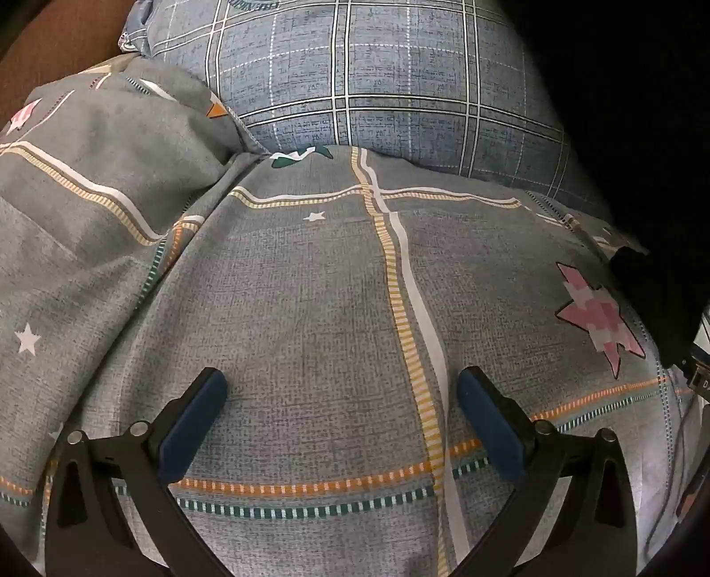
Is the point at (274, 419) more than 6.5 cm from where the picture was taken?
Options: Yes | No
Yes
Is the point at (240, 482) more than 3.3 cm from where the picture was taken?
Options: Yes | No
Yes
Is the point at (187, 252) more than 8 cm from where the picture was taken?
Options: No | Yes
Yes
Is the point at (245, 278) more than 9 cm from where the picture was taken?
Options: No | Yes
Yes
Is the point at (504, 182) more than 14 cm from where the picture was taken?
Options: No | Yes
Yes
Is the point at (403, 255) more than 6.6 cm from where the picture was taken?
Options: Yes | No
Yes
